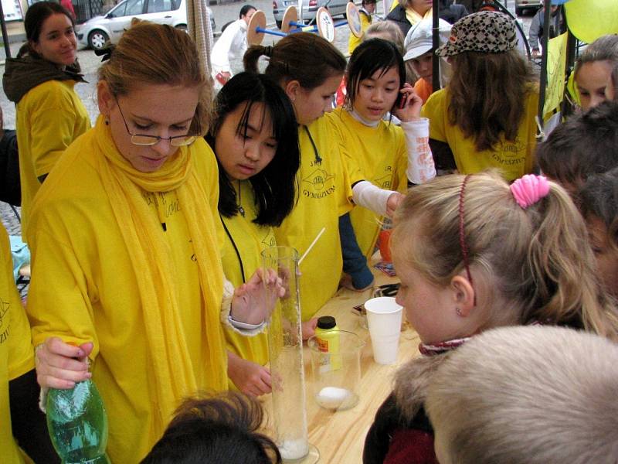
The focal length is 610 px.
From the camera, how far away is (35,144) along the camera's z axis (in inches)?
123

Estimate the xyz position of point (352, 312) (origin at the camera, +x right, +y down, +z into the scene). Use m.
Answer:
(0.14, 0.26, 2.00)

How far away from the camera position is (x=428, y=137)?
7.87 ft

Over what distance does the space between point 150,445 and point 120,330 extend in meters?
0.30

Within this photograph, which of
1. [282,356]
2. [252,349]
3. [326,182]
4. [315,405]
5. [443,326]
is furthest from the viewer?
[326,182]

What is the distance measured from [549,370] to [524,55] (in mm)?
2422

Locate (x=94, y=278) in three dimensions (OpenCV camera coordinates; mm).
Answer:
(-487, 106, 1376)

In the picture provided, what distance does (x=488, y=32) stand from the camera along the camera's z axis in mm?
2475

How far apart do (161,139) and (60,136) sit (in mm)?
1996

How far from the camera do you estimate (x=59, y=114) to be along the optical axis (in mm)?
3127

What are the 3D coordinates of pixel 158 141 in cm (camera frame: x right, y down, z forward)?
(-34, -21, 138)

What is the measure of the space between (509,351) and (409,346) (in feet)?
3.92

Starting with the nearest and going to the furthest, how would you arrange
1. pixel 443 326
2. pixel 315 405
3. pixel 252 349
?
1. pixel 443 326
2. pixel 315 405
3. pixel 252 349

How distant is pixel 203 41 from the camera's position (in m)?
2.31

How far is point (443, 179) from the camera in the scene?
43.4 inches

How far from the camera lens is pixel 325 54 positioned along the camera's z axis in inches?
85.4

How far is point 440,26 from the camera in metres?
3.93

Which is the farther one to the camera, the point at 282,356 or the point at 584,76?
the point at 584,76

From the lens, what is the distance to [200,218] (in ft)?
5.12

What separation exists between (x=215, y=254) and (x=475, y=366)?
1.06 meters

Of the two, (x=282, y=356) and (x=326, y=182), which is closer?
(x=282, y=356)

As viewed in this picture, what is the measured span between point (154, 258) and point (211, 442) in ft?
2.42

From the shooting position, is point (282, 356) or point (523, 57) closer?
point (282, 356)
